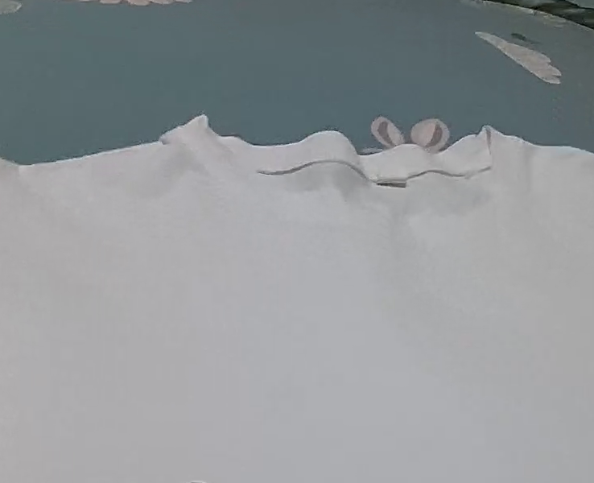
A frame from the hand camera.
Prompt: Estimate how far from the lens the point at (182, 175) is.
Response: 26.6 cm

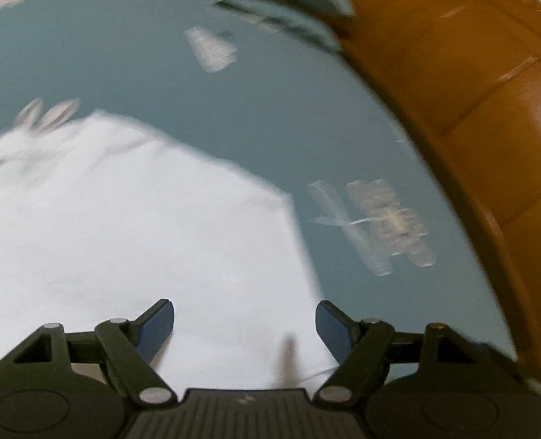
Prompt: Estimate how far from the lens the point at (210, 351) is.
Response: 16.2 cm

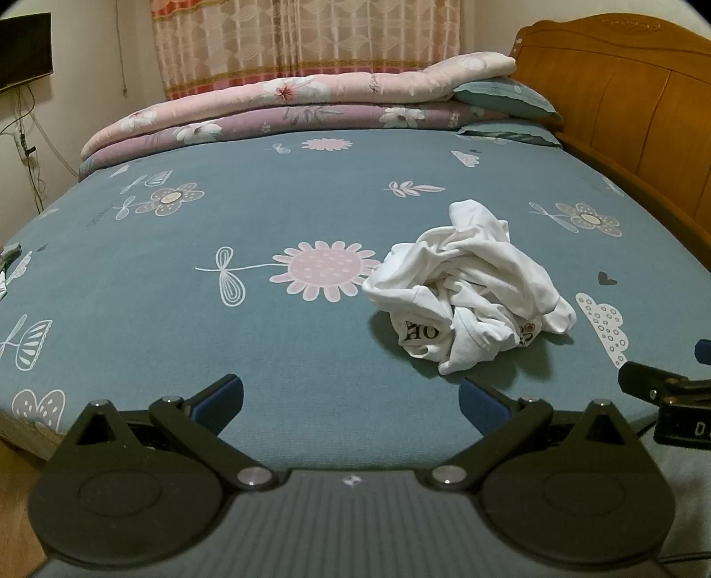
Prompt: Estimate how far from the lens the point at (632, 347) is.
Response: 32.1 cm

